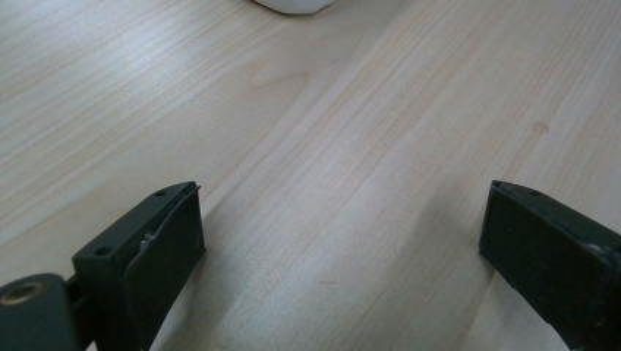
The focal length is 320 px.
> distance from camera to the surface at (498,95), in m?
Looks like 0.133m.
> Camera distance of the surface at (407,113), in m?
The surface at (407,113) sits about 0.130m away.
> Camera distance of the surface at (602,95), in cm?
Maybe 13.4cm.
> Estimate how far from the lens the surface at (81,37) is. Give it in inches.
Around 6.0in.
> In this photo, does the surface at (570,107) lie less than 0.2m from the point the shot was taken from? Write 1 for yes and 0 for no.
1
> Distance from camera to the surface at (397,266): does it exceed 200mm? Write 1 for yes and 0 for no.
0
